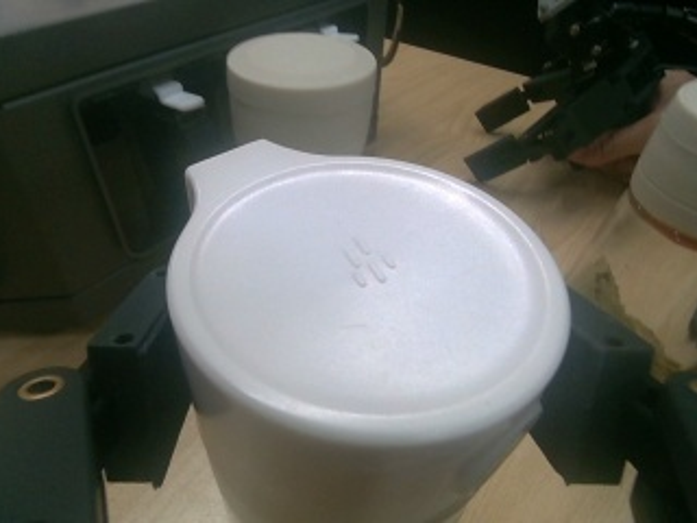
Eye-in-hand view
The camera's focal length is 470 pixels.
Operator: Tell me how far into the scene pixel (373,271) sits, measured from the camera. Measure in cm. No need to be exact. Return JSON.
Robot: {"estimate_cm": 8}
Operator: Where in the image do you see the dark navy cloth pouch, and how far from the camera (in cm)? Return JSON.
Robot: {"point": null, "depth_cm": null}
